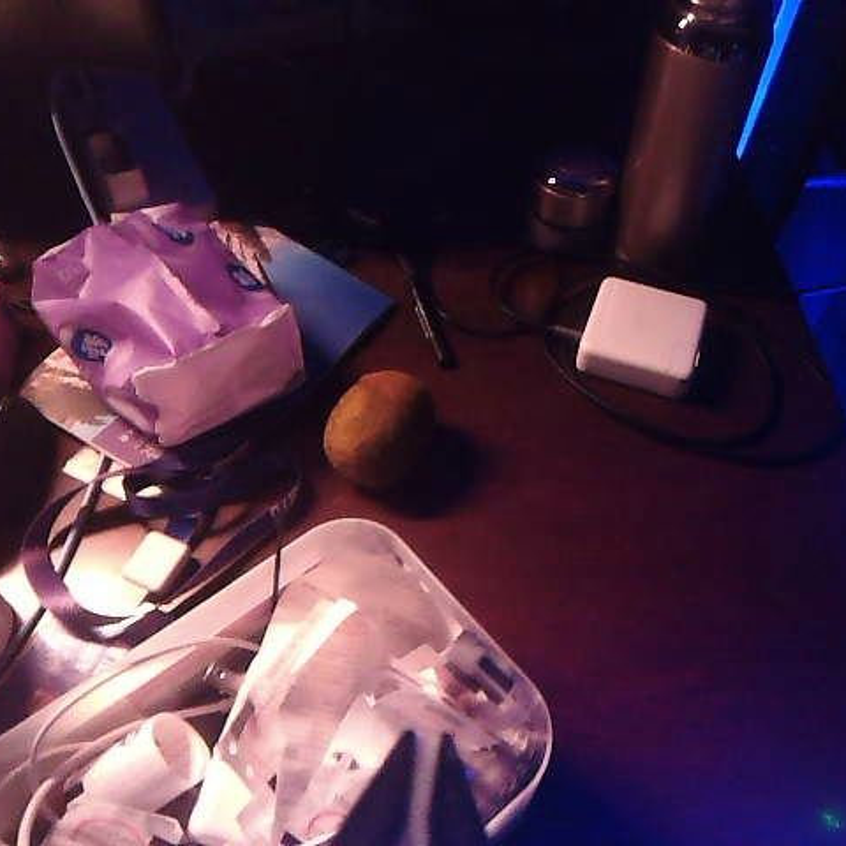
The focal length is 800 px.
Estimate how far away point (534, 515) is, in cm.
48.3
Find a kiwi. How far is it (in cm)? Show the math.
Location: (378, 429)
Endpoints: (348, 482), (417, 378)
Apparent span = sqrt((417 - 348)^2 + (482 - 378)^2) = 125 px
Actual span: about 7.3 cm
Distance = focal length * actual span / apparent span = 800 * 7.3 / 125 = 46.7 cm
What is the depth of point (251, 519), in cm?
46.5
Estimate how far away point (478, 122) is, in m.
0.715
